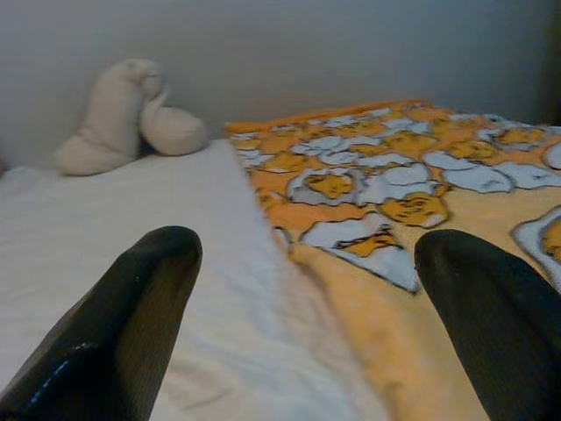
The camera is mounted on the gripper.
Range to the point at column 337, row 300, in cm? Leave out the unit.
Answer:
36.4
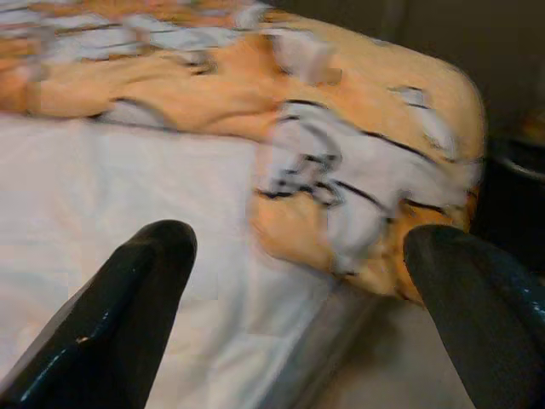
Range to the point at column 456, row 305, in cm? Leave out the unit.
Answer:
7.9
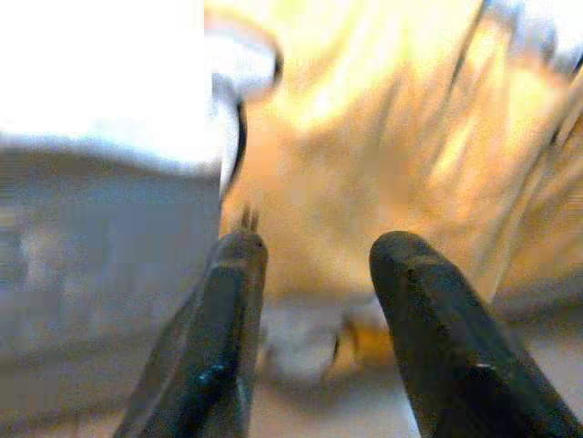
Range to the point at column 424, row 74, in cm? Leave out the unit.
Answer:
28.0
